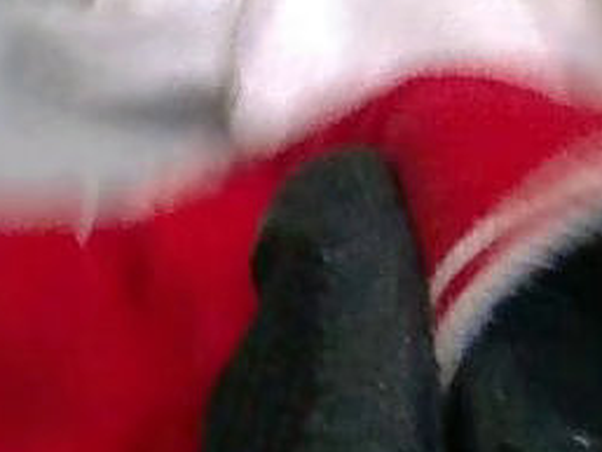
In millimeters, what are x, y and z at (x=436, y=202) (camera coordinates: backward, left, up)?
(-73, -10, 2)

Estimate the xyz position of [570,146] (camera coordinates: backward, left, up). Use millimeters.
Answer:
(-68, -19, 6)

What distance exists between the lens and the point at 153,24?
15.99 inches

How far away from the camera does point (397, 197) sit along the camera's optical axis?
0.08 m

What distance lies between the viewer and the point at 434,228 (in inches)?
2.78

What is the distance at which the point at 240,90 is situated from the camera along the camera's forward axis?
33.9cm

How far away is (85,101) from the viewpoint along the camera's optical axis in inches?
16.28

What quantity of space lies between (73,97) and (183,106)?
0.06 meters

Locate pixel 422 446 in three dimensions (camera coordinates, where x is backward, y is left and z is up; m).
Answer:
(-0.059, -0.007, -0.013)

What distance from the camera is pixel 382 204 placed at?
7.4 centimetres

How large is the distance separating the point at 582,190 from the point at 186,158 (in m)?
0.33

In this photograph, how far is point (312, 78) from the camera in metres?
0.33

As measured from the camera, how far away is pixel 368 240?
6.9cm

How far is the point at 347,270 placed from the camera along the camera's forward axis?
2.61 inches

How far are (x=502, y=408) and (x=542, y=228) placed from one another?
0.01 m
